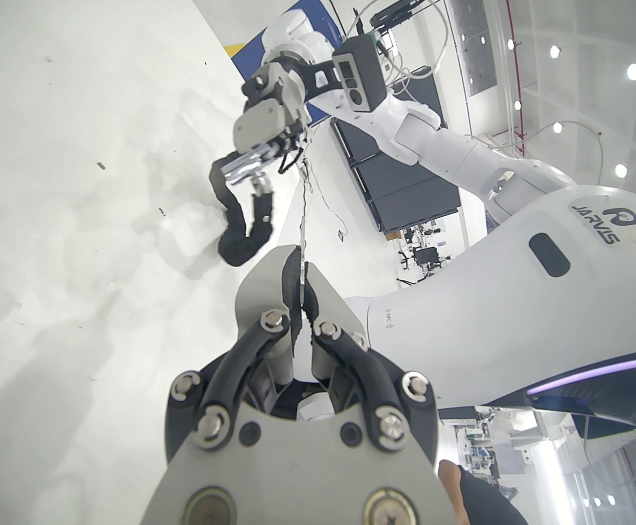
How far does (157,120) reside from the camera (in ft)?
1.143

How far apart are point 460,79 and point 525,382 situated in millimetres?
7299

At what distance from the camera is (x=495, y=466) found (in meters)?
4.068

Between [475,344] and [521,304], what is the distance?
0.075 metres

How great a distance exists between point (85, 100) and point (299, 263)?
0.357 m

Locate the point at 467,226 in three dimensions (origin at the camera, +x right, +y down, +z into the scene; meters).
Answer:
(3.781, -0.919, 5.370)

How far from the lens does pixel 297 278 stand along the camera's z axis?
0.122 m

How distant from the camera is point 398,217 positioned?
4.716 metres

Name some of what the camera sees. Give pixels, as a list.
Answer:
- key (303, 226)

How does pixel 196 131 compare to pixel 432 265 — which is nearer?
pixel 196 131

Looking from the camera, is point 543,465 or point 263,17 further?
point 543,465

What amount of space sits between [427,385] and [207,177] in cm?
43.8

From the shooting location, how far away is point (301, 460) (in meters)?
0.054

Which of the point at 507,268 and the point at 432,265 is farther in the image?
the point at 432,265

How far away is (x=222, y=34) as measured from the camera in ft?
5.789

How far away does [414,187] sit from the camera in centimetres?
415.3

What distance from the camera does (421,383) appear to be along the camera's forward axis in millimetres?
72

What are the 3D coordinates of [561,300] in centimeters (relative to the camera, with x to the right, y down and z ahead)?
(27.9, 3.6, 23.8)
